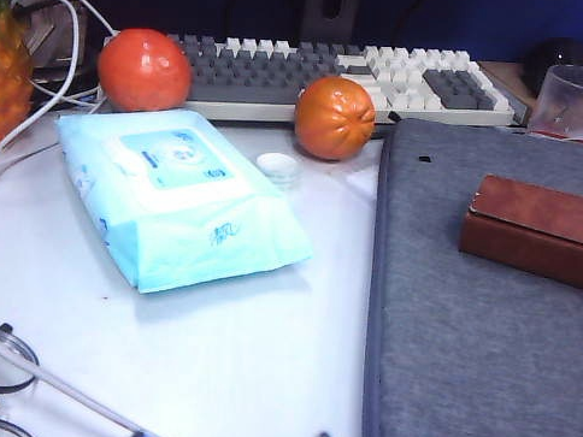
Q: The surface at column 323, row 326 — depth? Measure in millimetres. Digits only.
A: 337
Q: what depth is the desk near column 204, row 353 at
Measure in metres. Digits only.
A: 0.31
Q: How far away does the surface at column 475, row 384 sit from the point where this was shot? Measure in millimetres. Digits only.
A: 285
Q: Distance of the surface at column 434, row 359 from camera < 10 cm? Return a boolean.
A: false
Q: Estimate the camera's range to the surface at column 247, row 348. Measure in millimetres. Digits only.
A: 314
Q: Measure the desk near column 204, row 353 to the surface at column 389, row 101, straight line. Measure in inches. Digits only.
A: 15
